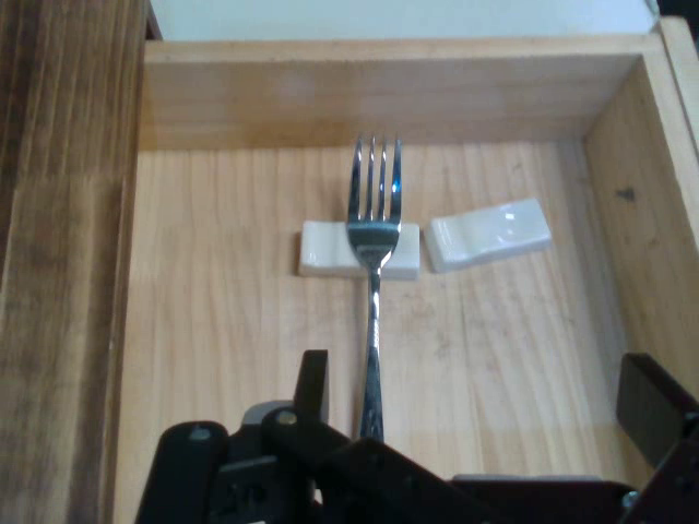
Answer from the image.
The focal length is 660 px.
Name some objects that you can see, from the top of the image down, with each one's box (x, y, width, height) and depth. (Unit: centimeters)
1. wooden drawer: [116, 34, 583, 488], 39.6 cm
2. silver metal fork: [346, 136, 56, 305], 39.6 cm
3. white ceramic chopstick rest: [425, 199, 127, 74], 40.8 cm
4. white ceramic chopstick rest: [299, 221, 120, 58], 39.7 cm

